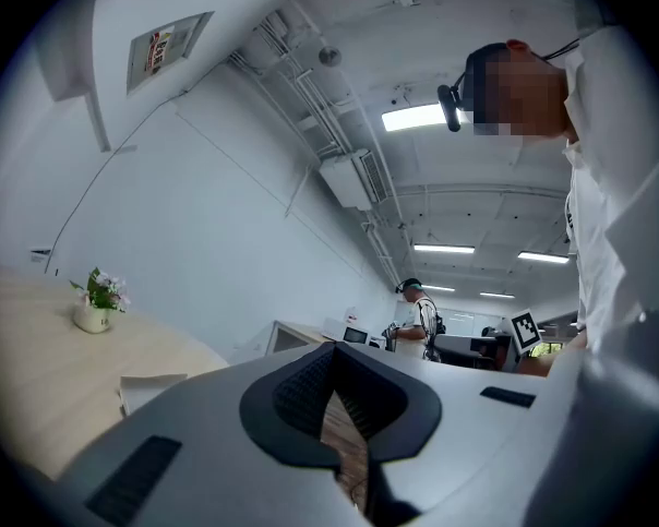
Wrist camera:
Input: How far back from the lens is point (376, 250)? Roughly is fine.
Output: The depth is 3.87 m.
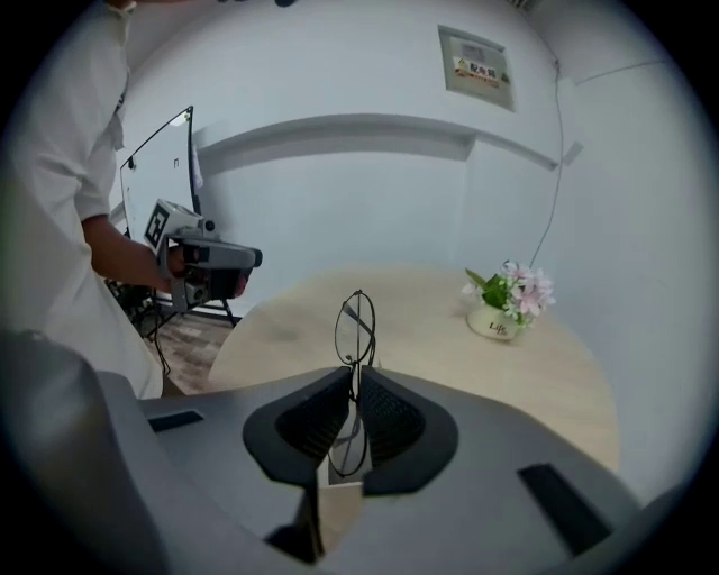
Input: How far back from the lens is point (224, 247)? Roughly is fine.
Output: The depth is 0.18 m.
